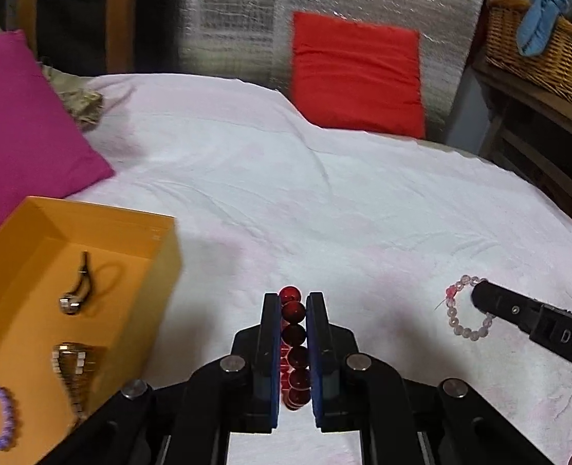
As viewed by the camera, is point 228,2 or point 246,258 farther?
point 228,2

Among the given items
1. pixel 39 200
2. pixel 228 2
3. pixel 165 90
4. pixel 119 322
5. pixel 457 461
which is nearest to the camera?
pixel 457 461

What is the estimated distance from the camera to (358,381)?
0.242 feet

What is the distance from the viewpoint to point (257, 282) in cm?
31.0

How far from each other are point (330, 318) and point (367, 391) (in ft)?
0.741

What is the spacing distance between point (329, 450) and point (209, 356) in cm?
12.1

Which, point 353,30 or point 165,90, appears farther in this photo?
point 353,30

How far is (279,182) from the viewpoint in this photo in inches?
18.34

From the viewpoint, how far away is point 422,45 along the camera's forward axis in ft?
2.774

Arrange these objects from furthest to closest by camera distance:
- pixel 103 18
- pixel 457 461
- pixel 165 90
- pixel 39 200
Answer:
pixel 103 18, pixel 165 90, pixel 39 200, pixel 457 461

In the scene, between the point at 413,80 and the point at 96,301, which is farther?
the point at 413,80

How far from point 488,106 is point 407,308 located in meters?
1.121

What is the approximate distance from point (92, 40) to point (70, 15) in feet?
0.398

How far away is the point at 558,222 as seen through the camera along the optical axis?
19.67 inches

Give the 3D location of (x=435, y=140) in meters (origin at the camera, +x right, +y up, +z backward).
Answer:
(0.564, 0.344, -1.065)

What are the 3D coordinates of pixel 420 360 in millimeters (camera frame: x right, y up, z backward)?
(123, -119, -255)

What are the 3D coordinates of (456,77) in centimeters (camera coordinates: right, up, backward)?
(60.5, 54.5, -90.3)

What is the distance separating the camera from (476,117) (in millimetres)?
1032

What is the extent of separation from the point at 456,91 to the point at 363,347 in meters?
1.105

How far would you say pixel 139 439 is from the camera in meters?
0.052

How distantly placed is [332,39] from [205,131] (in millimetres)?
536

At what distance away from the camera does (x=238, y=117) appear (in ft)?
1.804

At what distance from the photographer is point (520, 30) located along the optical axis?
1.600ft
